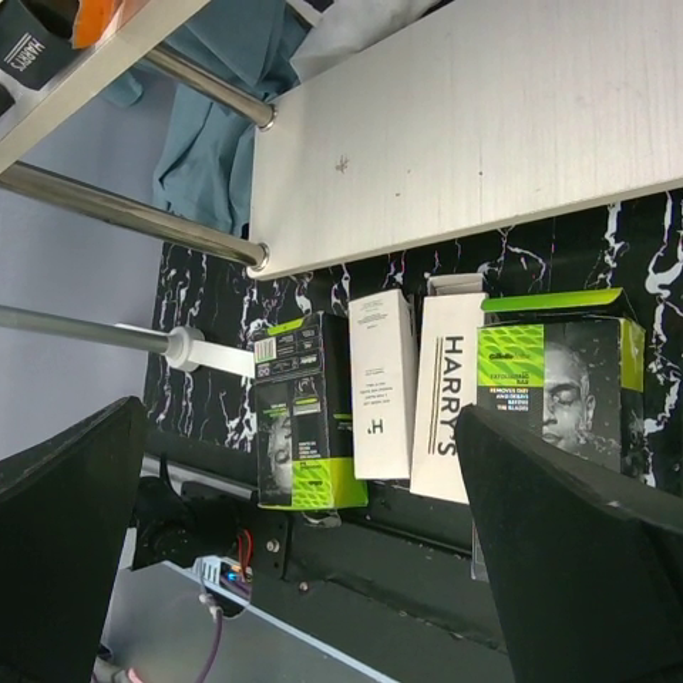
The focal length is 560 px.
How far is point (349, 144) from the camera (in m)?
0.515
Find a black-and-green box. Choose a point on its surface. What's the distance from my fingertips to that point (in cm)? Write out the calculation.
Where the fingertips would meet: at (295, 420), depth ≈ 14.9 cm
Black-and-green box: at (303, 409), depth ≈ 52.9 cm
Forward = object depth - fingertip depth = 52.9 - 14.9 = 38.0 cm
Right of the fingertips ≈ 0.4 cm
Down from the fingertips ≈ 3.9 cm
Straight-line distance = sqrt(forward^2 + right^2 + down^2) = sqrt(38.0^2 + 0.4^2 + 3.9^2) = 38.2 cm
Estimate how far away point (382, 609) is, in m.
0.496
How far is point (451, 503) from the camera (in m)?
0.475
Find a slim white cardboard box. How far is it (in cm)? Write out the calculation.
Location: (453, 306)
Opposite edges: (437, 497), (457, 274)
Apparent span = sqrt((457 - 437)^2 + (497 - 274)^2) = 224 px
True span ≈ 18.1 cm
Distance = focal length * true span / apparent span = 560 * 18.1 / 224 = 45.2 cm
